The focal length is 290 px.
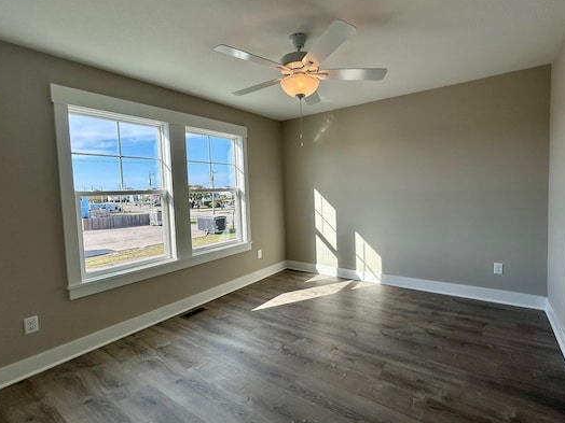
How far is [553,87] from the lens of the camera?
8.66 feet

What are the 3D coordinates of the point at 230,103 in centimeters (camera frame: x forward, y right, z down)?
(384, -67, -141)

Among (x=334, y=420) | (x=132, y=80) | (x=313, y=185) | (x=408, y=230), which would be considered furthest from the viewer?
(x=313, y=185)

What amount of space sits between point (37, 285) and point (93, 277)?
41 centimetres

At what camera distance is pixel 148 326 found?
308cm

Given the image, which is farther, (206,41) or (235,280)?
(235,280)

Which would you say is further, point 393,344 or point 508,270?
point 508,270

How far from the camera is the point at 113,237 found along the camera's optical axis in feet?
9.65

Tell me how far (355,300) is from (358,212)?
127cm

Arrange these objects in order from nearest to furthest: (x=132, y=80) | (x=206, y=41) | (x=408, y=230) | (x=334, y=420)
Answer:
1. (x=334, y=420)
2. (x=206, y=41)
3. (x=132, y=80)
4. (x=408, y=230)

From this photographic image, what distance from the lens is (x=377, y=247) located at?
4015 millimetres

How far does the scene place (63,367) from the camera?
244 cm

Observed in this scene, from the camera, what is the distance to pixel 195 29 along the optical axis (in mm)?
2078

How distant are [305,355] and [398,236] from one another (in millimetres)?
2140

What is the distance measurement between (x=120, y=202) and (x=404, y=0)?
290 centimetres

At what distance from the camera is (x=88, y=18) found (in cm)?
194

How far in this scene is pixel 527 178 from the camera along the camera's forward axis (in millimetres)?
2944

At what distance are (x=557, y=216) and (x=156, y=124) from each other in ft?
13.0

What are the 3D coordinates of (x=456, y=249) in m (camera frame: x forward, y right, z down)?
(3.41, 2.09, 0.45)

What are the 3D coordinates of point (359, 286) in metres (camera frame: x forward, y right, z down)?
(3.95, 1.06, 1.02)

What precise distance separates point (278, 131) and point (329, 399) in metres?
3.87

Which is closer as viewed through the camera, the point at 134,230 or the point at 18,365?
the point at 18,365

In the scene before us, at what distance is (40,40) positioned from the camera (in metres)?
2.21
